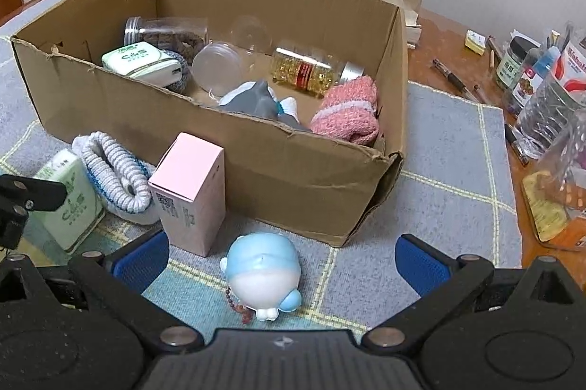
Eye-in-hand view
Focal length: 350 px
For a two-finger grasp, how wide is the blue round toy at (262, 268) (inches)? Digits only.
1.8
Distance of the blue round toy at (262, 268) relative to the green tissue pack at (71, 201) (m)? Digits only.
0.130
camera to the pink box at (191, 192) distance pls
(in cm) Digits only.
17.7
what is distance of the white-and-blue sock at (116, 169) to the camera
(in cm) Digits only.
21.1
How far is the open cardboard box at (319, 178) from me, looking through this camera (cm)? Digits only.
19.8
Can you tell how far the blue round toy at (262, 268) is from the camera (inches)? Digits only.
7.6
